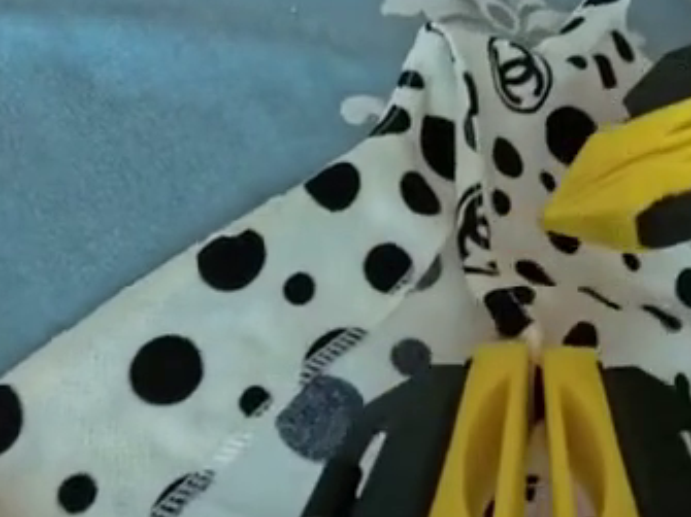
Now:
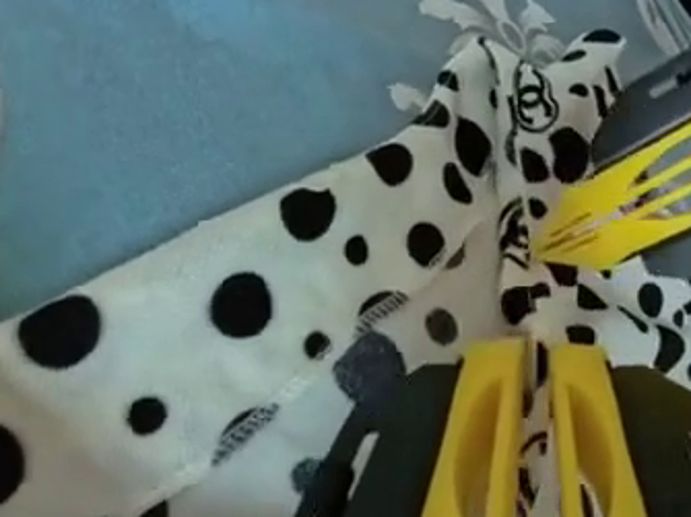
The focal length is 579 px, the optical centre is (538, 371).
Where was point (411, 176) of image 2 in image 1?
[360, 196]
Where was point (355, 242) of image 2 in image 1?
[297, 280]
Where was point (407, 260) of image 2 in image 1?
[364, 288]
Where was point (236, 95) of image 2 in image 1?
[161, 148]
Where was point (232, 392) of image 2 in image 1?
[163, 461]
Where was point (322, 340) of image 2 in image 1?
[261, 394]
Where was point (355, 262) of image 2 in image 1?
[299, 302]
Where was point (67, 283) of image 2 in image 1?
out of view
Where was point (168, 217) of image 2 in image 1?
[93, 289]
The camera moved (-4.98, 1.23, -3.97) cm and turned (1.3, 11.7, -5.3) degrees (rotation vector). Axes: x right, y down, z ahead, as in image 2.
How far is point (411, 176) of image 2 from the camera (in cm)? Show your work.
Same point in image 1: (360, 196)
Lens distortion: too large to triangulate
Estimated depth ≈ 23.4 cm
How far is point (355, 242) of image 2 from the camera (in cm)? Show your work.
Same point in image 1: (297, 280)
Lens distortion: too large to triangulate
Estimated depth ≈ 21.2 cm
